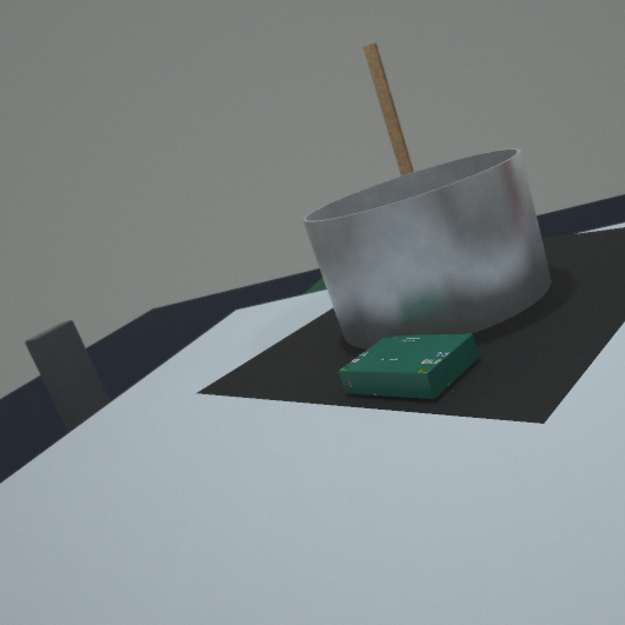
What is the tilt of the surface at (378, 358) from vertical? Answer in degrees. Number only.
90
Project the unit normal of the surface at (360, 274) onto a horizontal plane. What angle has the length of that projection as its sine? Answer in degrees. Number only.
89
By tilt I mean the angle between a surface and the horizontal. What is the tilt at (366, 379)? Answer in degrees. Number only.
90
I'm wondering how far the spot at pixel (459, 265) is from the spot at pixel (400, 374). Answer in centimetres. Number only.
14.3
